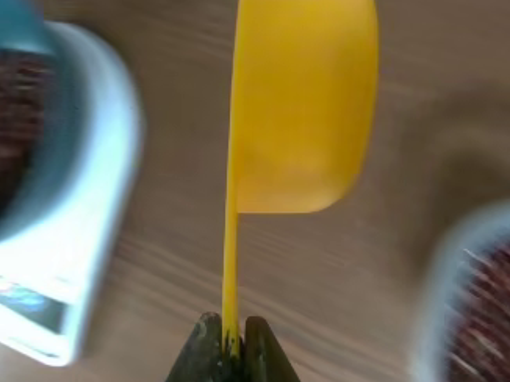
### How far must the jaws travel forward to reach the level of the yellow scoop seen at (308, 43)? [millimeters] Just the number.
36

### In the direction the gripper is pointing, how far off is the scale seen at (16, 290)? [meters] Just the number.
0.204

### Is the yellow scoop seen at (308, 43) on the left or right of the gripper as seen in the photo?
right

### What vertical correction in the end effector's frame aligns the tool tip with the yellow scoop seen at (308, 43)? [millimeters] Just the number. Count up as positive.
48

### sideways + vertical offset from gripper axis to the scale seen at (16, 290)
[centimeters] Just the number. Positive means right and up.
-15.4, -15.8

